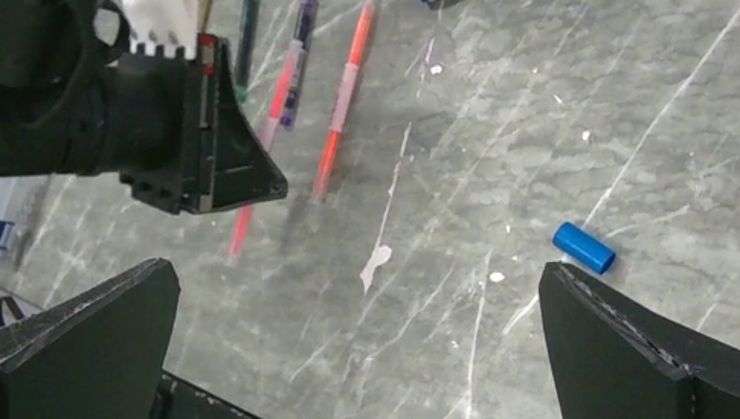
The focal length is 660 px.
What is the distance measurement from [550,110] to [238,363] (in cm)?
27.4

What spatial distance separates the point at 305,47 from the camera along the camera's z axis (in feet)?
1.623

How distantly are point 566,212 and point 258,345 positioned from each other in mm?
231

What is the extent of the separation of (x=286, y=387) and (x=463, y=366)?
5.13 inches

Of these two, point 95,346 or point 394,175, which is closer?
point 95,346

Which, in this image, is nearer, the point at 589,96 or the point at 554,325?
the point at 554,325

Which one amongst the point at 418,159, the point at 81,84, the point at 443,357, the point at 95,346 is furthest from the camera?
the point at 418,159

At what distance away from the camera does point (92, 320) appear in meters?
0.110

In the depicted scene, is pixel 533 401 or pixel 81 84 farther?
pixel 533 401

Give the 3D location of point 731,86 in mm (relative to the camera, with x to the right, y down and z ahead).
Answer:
(186, -64, 334)

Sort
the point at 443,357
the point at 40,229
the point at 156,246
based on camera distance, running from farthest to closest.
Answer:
1. the point at 40,229
2. the point at 156,246
3. the point at 443,357

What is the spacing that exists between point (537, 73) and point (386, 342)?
188mm

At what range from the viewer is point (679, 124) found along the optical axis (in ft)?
1.130

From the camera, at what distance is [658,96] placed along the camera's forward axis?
353mm

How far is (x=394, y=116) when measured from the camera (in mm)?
441

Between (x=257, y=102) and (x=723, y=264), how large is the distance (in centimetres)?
34.1

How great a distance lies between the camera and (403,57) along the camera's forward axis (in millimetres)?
446

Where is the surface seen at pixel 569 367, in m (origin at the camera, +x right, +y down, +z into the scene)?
(0.038, 0.030, 0.124)

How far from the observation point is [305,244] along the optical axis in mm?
460

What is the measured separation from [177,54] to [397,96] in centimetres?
15.0

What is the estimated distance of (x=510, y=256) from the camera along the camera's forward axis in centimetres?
38.0

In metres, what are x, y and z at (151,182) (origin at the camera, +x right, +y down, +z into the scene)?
(-0.123, -0.016, 0.375)

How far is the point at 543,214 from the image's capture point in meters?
0.375
